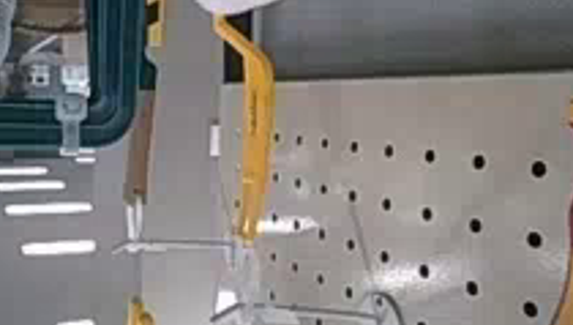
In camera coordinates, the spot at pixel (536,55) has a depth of 12in.
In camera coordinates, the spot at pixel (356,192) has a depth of 14in.
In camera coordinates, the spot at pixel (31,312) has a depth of 117in.
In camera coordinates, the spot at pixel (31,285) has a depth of 119in.
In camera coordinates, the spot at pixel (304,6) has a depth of 18in.
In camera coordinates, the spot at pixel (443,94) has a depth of 12in.
